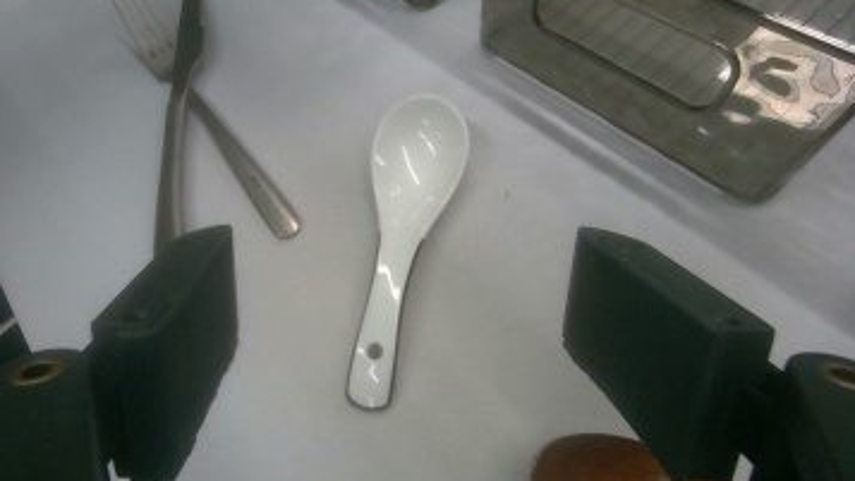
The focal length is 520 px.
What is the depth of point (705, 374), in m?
0.07
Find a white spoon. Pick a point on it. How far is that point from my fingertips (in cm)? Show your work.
Where the fingertips would meet: at (395, 253), depth ≈ 11.2 cm
White spoon: at (420, 144), depth ≈ 23.3 cm
Forward = object depth − fingertip depth = 23.3 − 11.2 = 12.1 cm
Right of the fingertips ≈ 2.1 cm
Down from the fingertips ≈ -4.2 cm
Straight-line distance = √(forward² + right² + down²) = √(12.1² + 2.1² + (-4.2)²) = 13.0 cm
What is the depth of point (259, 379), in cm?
20.5
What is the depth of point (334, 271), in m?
0.22
